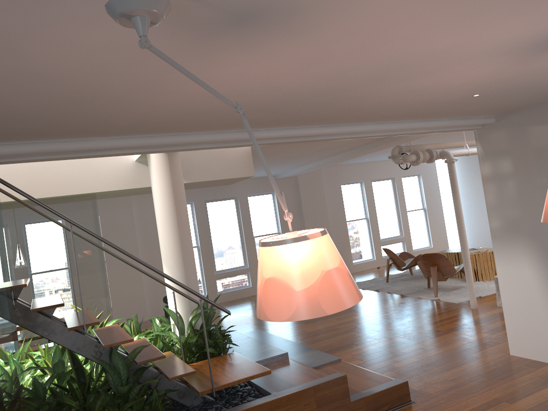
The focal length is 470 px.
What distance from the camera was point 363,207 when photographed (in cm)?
1275

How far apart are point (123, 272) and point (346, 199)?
5945 mm

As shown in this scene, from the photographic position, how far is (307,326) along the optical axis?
7.17 m

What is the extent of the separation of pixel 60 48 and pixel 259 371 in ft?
9.38

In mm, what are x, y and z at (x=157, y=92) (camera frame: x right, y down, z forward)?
(-542, -522, 2199)

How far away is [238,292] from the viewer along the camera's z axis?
1086 cm

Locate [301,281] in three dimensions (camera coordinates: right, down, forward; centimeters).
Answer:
(8, 23, 141)

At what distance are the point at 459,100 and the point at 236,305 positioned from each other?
7376mm

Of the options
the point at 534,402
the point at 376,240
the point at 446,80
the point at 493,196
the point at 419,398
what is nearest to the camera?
the point at 446,80

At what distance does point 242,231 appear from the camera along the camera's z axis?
11084 mm

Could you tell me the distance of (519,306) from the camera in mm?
4565

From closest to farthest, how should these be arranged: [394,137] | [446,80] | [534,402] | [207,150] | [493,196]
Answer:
1. [446,80]
2. [534,402]
3. [493,196]
4. [207,150]
5. [394,137]

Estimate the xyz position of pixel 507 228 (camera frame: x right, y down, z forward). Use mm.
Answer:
(2250, 225, 4581)

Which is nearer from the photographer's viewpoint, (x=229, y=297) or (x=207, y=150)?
(x=207, y=150)

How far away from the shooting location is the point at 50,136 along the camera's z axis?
271 cm

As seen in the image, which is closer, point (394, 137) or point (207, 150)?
point (207, 150)

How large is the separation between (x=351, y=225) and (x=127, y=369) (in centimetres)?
979

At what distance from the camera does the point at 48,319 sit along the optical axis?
327 cm

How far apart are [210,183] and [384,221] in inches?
310

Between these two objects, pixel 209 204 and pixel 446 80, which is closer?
pixel 446 80

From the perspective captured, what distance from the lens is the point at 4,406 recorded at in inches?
106

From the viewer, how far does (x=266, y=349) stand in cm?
488

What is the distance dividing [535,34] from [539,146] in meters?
2.33
